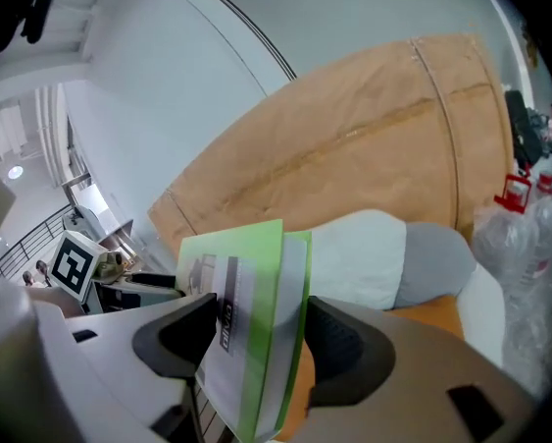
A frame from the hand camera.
1. What's nearer the camera in this picture, the spot at pixel (238, 153) or the spot at pixel (228, 195)?
A: the spot at pixel (238, 153)
B: the spot at pixel (228, 195)
A
2. Checking: how far is the spot at pixel (356, 137) from my camera right now?
A: 119 centimetres
B: 40 centimetres
C: 69 centimetres
D: 206 centimetres
B
3. Can you tell how far the spot at pixel (389, 201) is from the camera?
A: 70 centimetres
B: 30 centimetres
C: 46 centimetres
D: 109 centimetres
C
4. Depth reading at the spot at pixel (159, 238)?
A: 49 centimetres
B: 96 centimetres
C: 189 centimetres
D: 372 centimetres
B
5. how about the spot at pixel (346, 215), is it farther than 82 centimetres from the camera
A: Yes
B: No
B
6. Guess how far the spot at pixel (292, 89) is from the lens.
A: 8 centimetres
B: 4 centimetres
C: 37 centimetres
D: 17 centimetres
C
